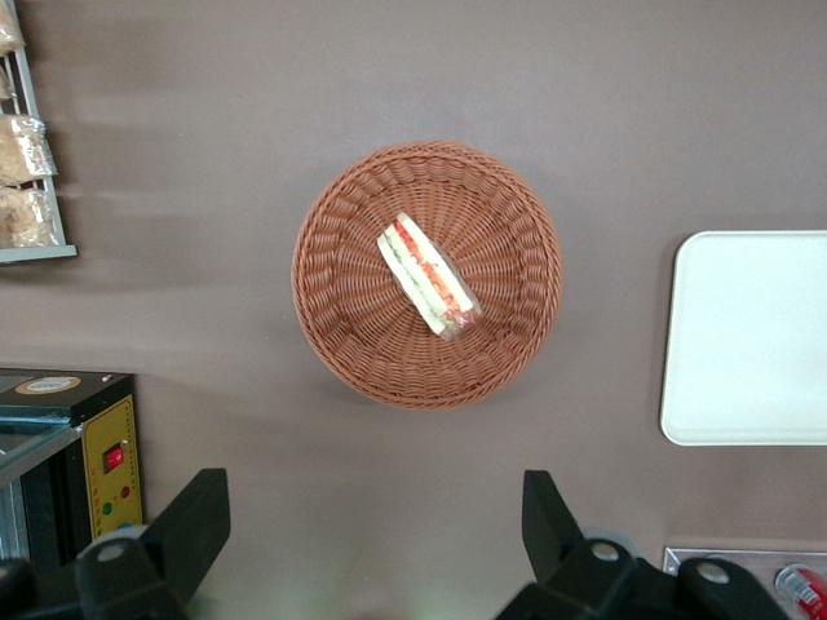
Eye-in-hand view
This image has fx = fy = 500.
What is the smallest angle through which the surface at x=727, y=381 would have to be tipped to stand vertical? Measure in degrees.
89°.
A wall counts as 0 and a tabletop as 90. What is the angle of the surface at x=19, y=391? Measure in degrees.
2°.
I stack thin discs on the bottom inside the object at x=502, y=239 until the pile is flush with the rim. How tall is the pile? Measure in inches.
1.7 in.
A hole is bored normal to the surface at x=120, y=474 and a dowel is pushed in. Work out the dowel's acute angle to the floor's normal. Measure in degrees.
86°.
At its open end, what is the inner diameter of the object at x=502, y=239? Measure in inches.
10.8 in.
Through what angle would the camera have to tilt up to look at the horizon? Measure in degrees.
80°.
